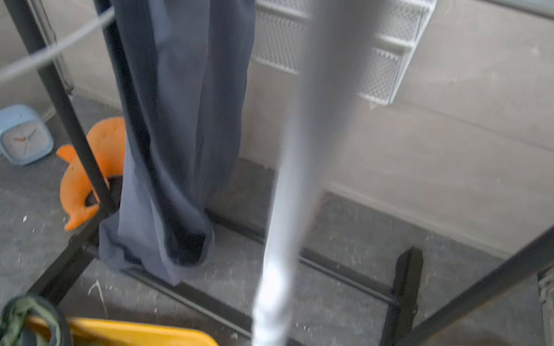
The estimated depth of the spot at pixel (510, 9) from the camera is 18.1 in.
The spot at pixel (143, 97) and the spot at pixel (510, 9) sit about 18.9 in from each other.
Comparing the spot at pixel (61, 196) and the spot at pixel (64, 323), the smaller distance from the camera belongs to the spot at pixel (64, 323).
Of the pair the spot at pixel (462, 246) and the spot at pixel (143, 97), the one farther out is the spot at pixel (462, 246).
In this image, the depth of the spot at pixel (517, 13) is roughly 18.1 in.
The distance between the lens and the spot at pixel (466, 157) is 23.6 in.
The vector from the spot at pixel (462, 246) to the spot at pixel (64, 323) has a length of 28.1 in.
